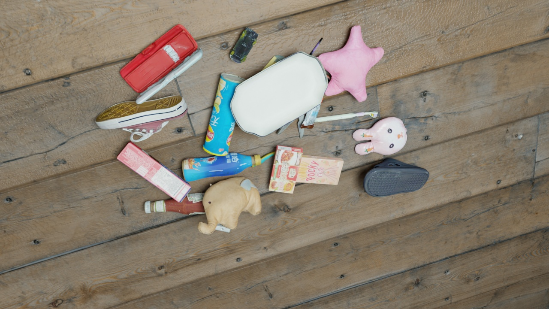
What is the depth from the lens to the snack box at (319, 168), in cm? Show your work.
Opposite edges: (298, 168), (341, 171)
Actual span across the view ~ 13.0 cm
Apparent span = sqrt((341 - 298)**2 + (171 - 168)**2) = 43 px
Focal length ~ 390 px
Depth = focal length * actual span / apparent span = 390 * 13.0 / 43 = 117.9 cm
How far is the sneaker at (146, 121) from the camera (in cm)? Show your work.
Opposite edges: (95, 122), (187, 111)
Actual span across the view ~ 23.4 cm
Apparent span = sqrt((187 - 95)**2 + (122 - 111)**2) = 93 px
Depth = focal length * actual span / apparent span = 390 * 23.4 / 93 = 98.1 cm
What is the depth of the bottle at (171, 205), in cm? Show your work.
Opposite edges: (144, 207), (202, 203)
Actual span across the view ~ 17.1 cm
Apparent span = sqrt((202 - 144)**2 + (207 - 203)**2) = 58 px
Depth = focal length * actual span / apparent span = 390 * 17.1 / 58 = 115.0 cm
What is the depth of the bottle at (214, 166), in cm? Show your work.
Opposite edges: (182, 170), (255, 161)
Actual span across the view ~ 20.7 cm
Apparent span = sqrt((255 - 182)**2 + (170 - 161)**2) = 74 px
Depth = focal length * actual span / apparent span = 390 * 20.7 / 74 = 109.1 cm
